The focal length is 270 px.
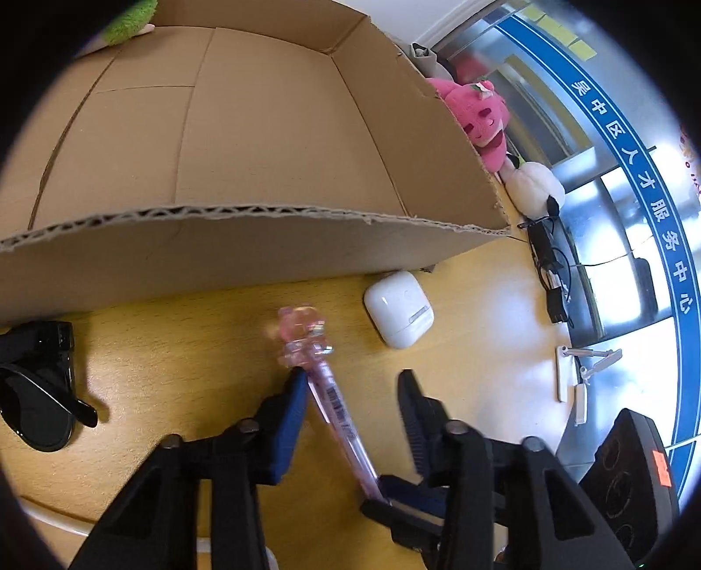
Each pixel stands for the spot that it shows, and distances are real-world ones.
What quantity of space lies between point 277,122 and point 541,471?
23.9 cm

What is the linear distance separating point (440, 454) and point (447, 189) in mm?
178

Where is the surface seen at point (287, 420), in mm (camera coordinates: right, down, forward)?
(-22, 40, 85)

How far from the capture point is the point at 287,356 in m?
0.123

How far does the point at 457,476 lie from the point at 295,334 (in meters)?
0.092

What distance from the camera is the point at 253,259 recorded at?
0.084 metres

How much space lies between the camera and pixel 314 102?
0.194 metres

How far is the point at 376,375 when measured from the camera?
0.154m

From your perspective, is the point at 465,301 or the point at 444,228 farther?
the point at 465,301

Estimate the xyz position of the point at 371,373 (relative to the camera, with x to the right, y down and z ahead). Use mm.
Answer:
(11, 41, 152)

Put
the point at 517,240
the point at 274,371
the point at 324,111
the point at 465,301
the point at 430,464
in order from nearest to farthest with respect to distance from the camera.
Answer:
the point at 430,464, the point at 274,371, the point at 324,111, the point at 465,301, the point at 517,240

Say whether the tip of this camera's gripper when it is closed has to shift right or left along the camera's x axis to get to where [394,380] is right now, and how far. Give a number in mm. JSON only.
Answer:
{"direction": "right", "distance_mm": 27}

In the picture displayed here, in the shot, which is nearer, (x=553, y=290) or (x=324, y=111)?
(x=324, y=111)

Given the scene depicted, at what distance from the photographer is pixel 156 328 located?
0.093m

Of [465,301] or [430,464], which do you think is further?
[465,301]

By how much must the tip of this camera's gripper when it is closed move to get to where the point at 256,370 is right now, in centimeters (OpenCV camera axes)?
(-4.3, -0.4, -1.5)

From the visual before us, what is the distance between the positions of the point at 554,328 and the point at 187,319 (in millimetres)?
602

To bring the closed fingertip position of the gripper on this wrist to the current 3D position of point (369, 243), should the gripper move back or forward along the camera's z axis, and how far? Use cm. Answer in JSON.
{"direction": "back", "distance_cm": 3.2}

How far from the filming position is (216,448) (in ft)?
0.214

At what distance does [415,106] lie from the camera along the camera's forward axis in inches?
7.24

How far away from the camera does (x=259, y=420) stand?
8.4cm

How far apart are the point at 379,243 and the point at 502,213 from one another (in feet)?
0.359

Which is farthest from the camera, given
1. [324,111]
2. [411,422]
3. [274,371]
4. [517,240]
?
[517,240]

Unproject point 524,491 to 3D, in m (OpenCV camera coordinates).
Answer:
(0.049, 0.053, 0.051)

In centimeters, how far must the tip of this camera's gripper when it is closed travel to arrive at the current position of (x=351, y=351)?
2.0

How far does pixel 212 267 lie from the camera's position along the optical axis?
80 mm

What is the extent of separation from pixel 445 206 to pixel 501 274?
0.189 m
